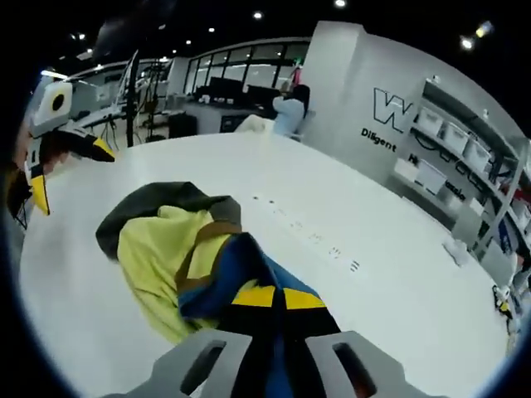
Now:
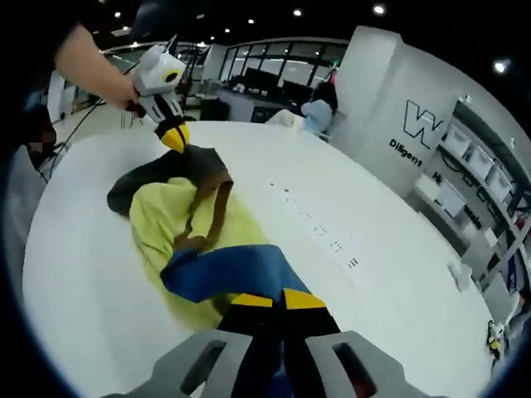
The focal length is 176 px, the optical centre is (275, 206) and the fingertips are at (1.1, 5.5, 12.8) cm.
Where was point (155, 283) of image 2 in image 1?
[159, 331]
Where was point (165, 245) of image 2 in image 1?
[161, 287]
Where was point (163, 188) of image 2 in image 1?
[149, 222]
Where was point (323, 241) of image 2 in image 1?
[320, 249]
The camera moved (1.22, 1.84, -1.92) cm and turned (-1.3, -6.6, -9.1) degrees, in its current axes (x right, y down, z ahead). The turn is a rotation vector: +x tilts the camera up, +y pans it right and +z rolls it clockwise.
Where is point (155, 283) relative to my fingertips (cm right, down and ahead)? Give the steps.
Same point in image 1: (159, 331)
Lens distortion: too large to triangulate
Estimated depth ≈ 15.2 cm
Right of the camera ≈ -13.7 cm
Down from the camera ≈ 8.8 cm
Offset = (right, down, depth) - fingertips = (-13.7, 8.8, 15.2) - (1.1, 5.5, 12.8) = (-14.8, 3.3, 2.4) cm
If I closed now, would that point be between the fingertips? no
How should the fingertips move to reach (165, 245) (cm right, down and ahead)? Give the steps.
Same point in image 1: (161, 287)
Lens distortion: too large to triangulate
Estimated depth ≈ 17.6 cm
Right of the camera ≈ -13.0 cm
Down from the camera ≈ 4.5 cm
Offset = (right, down, depth) - fingertips = (-13.0, 4.5, 17.6) - (1.1, 5.5, 12.8) = (-14.1, -1.0, 4.8) cm
If I closed now, would that point be between the fingertips? no
